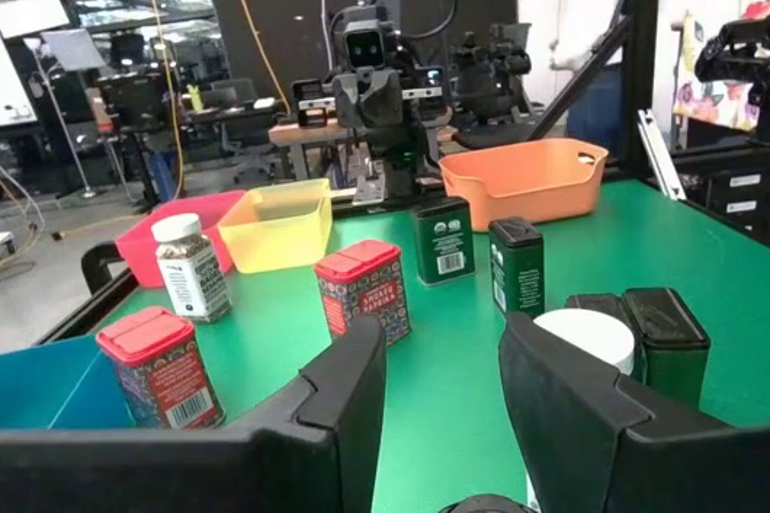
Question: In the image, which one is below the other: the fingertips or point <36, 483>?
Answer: Point <36, 483>.

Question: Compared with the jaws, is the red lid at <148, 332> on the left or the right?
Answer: left

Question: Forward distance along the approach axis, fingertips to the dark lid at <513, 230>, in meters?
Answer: 0.342

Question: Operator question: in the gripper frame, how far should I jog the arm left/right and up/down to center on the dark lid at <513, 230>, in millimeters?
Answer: right: 102, then down: 77

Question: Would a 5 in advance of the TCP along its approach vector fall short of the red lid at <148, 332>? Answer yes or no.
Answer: Yes.

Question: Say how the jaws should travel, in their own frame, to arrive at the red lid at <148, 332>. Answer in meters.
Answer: left: 0.200, then down: 0.121, then forward: 0.219

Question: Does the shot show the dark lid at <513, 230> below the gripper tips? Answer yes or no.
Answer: No.

